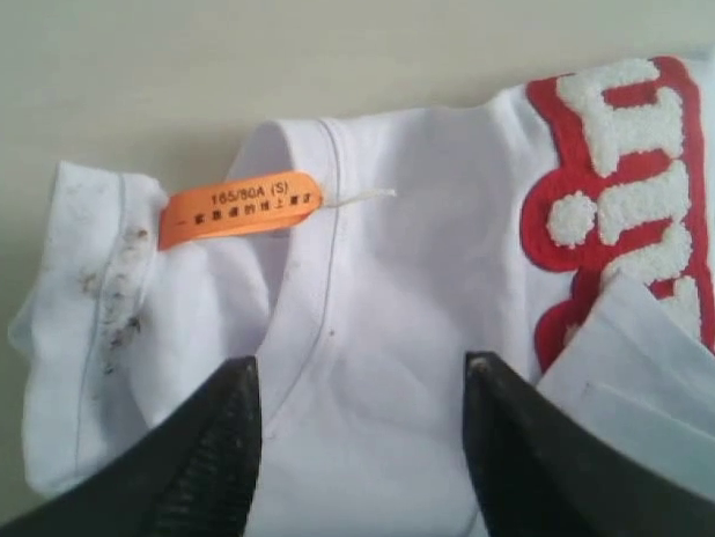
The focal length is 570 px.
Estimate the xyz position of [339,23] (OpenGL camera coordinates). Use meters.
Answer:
(-0.007, 0.102, -0.234)

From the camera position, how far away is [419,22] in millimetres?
243

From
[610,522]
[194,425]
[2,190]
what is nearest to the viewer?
[610,522]

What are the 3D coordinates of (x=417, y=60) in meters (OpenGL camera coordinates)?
(0.026, 0.089, -0.242)

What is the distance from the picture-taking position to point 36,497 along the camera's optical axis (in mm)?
201

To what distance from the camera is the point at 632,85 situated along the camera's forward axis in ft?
0.733

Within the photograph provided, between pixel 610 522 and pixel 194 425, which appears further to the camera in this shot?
pixel 194 425

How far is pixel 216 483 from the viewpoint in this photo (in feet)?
0.293

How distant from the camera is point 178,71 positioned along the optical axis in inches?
8.56

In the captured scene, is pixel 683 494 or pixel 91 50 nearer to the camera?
pixel 683 494

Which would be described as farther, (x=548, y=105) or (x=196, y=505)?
(x=548, y=105)

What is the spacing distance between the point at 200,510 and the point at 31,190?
16.7cm

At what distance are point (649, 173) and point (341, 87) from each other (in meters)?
0.125

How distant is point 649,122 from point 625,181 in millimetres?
27

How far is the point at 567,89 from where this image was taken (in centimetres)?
21.9

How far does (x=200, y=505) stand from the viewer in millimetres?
81

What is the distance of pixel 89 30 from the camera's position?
8.26 inches

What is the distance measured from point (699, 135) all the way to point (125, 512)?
24.1 cm

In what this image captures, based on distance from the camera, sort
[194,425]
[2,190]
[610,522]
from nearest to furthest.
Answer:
[610,522] → [194,425] → [2,190]

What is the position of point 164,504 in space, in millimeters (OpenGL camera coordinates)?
(-23, -28, -69)

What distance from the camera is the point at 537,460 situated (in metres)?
0.079

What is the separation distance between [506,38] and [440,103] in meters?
0.045
